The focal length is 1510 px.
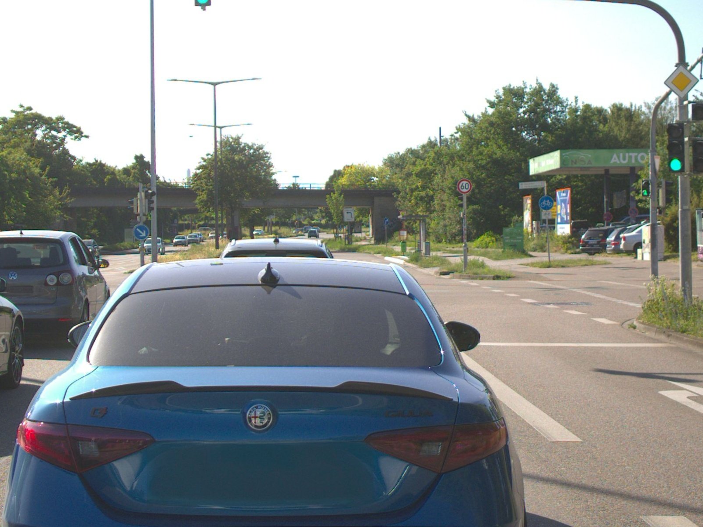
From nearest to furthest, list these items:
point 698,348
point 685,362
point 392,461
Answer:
point 392,461, point 685,362, point 698,348

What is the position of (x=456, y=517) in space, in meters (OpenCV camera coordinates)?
(0.33, 0.79, 4.71)

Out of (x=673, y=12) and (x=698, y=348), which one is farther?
(x=673, y=12)

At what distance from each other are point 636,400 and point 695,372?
128 inches

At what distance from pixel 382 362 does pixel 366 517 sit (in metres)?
0.59

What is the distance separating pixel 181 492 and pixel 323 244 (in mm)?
12037

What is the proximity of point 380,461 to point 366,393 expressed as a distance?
0.35m

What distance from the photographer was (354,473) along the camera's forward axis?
472cm

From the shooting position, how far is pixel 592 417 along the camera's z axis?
12932 millimetres

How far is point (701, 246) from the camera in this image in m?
62.6

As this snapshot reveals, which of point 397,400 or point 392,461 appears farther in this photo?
point 397,400

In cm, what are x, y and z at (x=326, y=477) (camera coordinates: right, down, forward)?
(-8, 67, 471)

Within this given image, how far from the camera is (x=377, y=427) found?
468 centimetres

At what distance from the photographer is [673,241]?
198ft

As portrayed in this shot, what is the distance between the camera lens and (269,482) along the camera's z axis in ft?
15.3

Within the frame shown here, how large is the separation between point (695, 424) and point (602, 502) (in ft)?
13.2

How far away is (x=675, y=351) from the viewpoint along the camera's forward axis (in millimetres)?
20225

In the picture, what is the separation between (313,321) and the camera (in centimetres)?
508

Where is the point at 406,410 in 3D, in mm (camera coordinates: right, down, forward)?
(173, 457, 4699)

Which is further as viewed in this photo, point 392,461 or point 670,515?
point 670,515

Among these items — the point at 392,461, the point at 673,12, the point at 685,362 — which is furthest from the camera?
the point at 673,12

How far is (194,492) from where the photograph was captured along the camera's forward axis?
4650 millimetres

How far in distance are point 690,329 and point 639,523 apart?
14.7 meters
